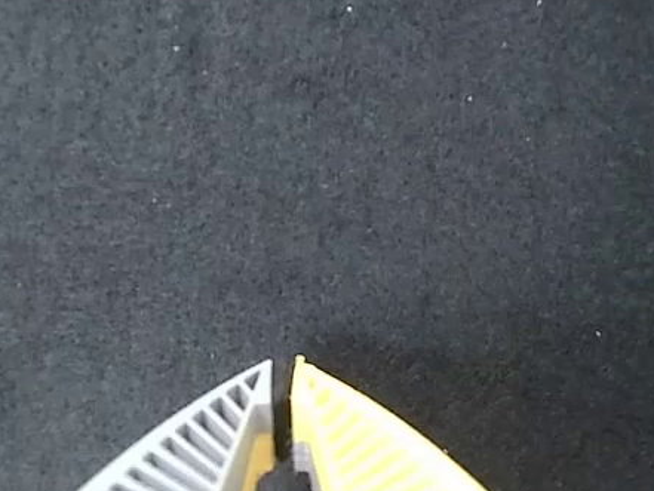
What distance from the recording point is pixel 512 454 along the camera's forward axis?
0.487ft

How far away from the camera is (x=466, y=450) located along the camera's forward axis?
0.490ft

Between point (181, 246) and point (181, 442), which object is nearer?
point (181, 442)

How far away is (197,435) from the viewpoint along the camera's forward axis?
0.11 m

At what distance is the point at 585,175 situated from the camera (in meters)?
0.15

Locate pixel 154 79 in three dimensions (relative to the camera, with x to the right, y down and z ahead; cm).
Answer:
(-4.1, -3.9, 16.1)

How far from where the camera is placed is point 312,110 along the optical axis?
0.16 metres

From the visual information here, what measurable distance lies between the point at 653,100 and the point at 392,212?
63 millimetres

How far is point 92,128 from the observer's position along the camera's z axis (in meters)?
0.16

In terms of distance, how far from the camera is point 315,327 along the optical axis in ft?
0.50

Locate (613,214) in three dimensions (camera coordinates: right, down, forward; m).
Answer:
(0.064, -0.007, 0.153)

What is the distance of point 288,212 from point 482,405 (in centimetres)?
6.2

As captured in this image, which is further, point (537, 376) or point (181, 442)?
point (537, 376)

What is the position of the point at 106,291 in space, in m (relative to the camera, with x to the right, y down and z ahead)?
(-0.051, 0.011, 0.156)

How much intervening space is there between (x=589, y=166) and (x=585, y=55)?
2.6cm

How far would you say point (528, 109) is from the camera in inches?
6.15

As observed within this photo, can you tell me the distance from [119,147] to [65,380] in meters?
0.06

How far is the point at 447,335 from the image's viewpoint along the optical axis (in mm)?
152

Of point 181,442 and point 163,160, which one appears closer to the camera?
point 181,442

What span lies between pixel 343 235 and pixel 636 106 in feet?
0.24

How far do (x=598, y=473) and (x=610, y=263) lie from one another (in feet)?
0.15
